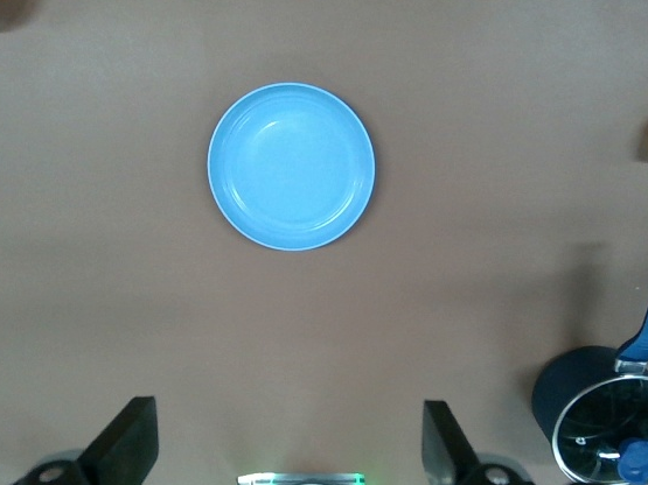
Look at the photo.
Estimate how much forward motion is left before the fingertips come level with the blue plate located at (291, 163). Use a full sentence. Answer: The along-axis distance from the fingertips to the blue plate located at (291, 163) works out to 40.2 centimeters.
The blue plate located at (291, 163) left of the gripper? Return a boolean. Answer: true
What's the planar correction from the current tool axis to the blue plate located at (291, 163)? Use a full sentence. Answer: The sideways and vertical offset from the gripper's axis to the blue plate located at (291, 163) is 2.5 centimeters left and 11.5 centimeters up.
